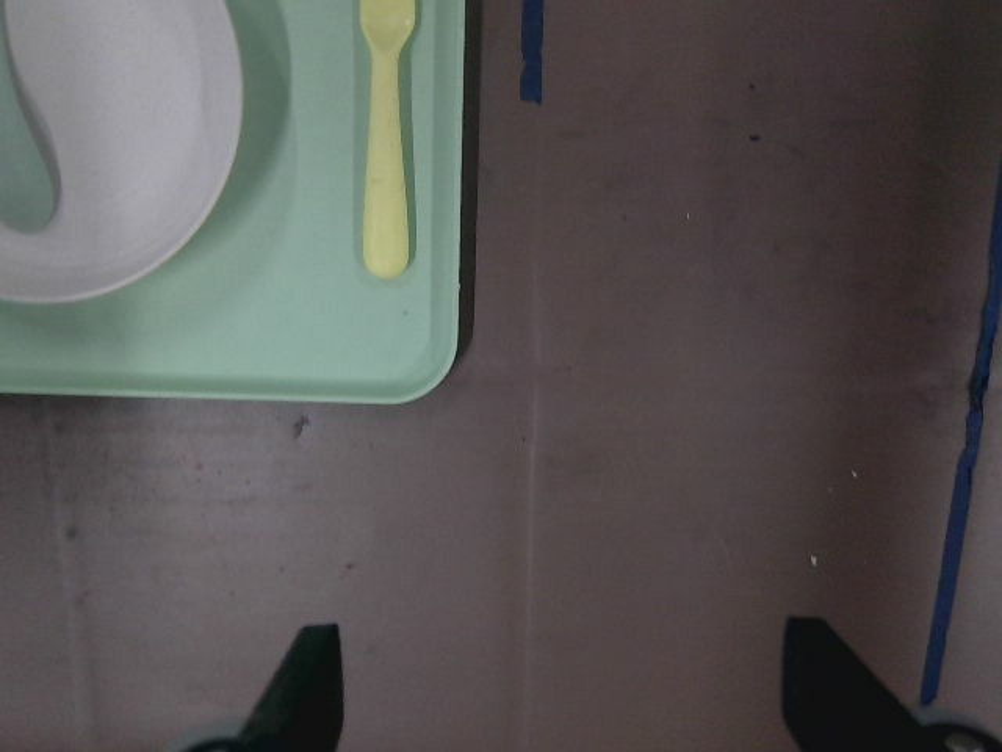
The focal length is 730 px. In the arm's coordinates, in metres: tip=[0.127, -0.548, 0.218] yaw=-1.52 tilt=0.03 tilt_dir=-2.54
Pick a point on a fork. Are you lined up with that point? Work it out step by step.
Fork: at (392, 32)
Going straight down, the gripper lands at: (523, 433)
Offset right in the picture ≈ -0.057 m
Offset up in the picture ≈ 0.194 m
Picture right, in the arm's axes = (cos(yaw), sin(yaw)) = (cos(-1.52), sin(-1.52)) = (0.051, -0.999)
Picture up, in the arm's axes = (-sin(yaw), cos(yaw)) = (0.999, 0.051)
Move = offset right × picture right + offset up × picture up = -0.057 × (0.051, -0.999) + 0.194 × (0.999, 0.051) = (0.191, 0.067) m
Goal = tip + move = (0.127, -0.548) + (0.191, 0.067) = (0.318, -0.481) m
Length of the move = √(0.191² + 0.067²) = 0.202 m
Lined up (within 0.02 m)? 0.202 ≥ 0.02, so no
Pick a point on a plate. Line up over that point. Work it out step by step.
Plate: at (127, 86)
Going straight down, the gripper lands at: (523, 433)
Offset right in the picture ≈ -0.182 m
Offset up in the picture ≈ 0.174 m
Picture right, in the arm's axes = (cos(yaw), sin(yaw)) = (cos(-1.52), sin(-1.52)) = (0.051, -0.999)
Picture up, in the arm's axes = (-sin(yaw), cos(yaw)) = (0.999, 0.051)
Move = offset right × picture right + offset up × picture up = -0.182 × (0.051, -0.999) + 0.174 × (0.999, 0.051) = (0.165, 0.191) m
Goal = tip + move = (0.127, -0.548) + (0.165, 0.191) = (0.292, -0.357) m
Length of the move = √(0.165² + 0.191²) = 0.252 m
Lined up to begin with (within 0.02 m)? 0.252 ≥ 0.02, so no
